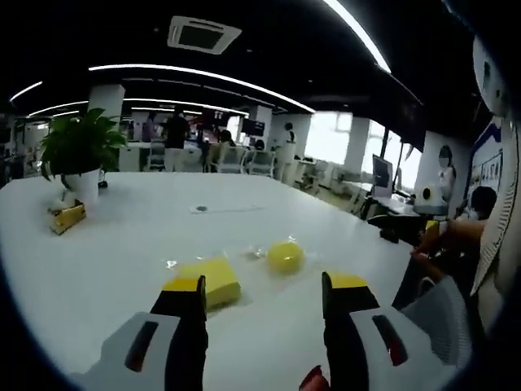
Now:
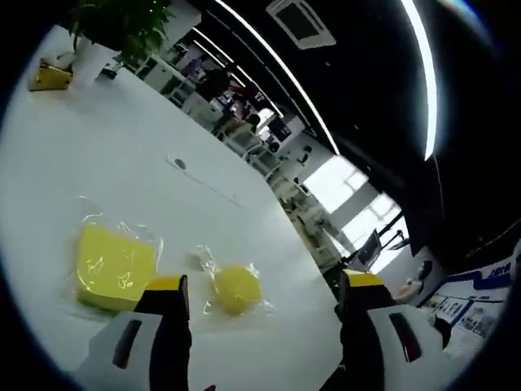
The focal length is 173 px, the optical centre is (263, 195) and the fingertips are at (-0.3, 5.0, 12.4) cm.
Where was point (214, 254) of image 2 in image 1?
[261, 244]
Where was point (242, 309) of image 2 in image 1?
[296, 267]
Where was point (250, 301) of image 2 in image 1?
[298, 260]
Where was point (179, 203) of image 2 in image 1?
[219, 230]
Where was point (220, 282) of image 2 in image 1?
[270, 256]
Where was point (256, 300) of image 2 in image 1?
[300, 255]
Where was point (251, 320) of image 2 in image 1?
[307, 272]
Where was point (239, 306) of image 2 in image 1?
[291, 265]
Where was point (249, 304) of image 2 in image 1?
[299, 262]
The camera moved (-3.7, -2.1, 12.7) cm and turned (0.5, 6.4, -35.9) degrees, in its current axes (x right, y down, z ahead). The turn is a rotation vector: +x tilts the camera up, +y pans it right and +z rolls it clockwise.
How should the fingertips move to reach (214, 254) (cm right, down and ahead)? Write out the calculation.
In image 1: (261, 244)
Lens distortion: too large to triangulate
Estimated depth: about 29.6 cm
Right of the camera: about -9.1 cm
Down from the camera: about 10.9 cm
Offset = (right, down, depth) - fingertips = (-9.1, 10.9, 29.6) - (-0.3, 5.0, 12.4) = (-8.8, 5.9, 17.2) cm
Would closing now pinch that exact spot? no
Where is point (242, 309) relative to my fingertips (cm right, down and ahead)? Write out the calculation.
In image 1: (296, 267)
Lens distortion: too large to triangulate
Estimated depth: about 22.6 cm
Right of the camera: about -3.2 cm
Down from the camera: about 17.7 cm
Offset = (right, down, depth) - fingertips = (-3.2, 17.7, 22.6) - (-0.3, 5.0, 12.4) = (-2.9, 12.7, 10.2) cm
Would closing now pinch that exact spot? no
